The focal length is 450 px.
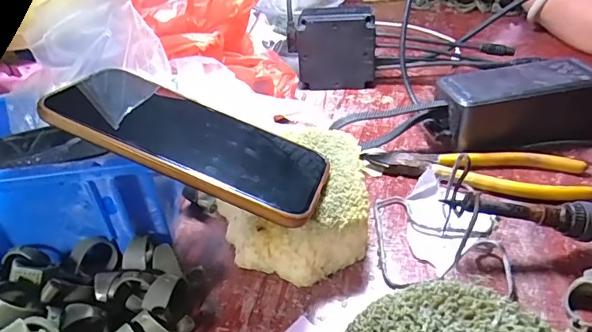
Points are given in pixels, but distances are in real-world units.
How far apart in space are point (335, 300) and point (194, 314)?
0.081m

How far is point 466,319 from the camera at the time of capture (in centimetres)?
19.3

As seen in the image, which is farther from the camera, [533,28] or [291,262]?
[533,28]

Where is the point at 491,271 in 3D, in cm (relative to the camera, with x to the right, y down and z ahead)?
(11.6, 6.3, 26.6)

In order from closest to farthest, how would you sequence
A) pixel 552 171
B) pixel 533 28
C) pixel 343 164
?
pixel 343 164, pixel 552 171, pixel 533 28

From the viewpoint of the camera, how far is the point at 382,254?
0.924ft

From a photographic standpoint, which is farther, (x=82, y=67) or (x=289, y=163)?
(x=82, y=67)

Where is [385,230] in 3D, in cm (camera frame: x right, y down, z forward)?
(6.0, 4.3, 30.0)

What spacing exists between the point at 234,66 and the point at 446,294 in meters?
0.306

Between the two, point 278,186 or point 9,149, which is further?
point 9,149

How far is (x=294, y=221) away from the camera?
0.235 m

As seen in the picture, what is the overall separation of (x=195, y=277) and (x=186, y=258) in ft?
0.080

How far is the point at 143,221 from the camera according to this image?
283 millimetres

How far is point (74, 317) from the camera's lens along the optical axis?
0.233m

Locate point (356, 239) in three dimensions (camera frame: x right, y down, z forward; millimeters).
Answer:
(36, 43, 264)

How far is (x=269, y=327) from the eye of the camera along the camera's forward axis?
0.247 meters

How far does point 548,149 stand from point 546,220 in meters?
0.114

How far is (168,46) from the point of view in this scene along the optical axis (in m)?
0.379

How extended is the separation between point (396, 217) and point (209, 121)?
0.471 feet

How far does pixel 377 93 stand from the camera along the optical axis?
0.466 m

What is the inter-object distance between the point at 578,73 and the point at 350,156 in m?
0.209

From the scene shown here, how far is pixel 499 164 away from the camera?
0.346m

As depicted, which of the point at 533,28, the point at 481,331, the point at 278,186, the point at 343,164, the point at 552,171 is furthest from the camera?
the point at 533,28
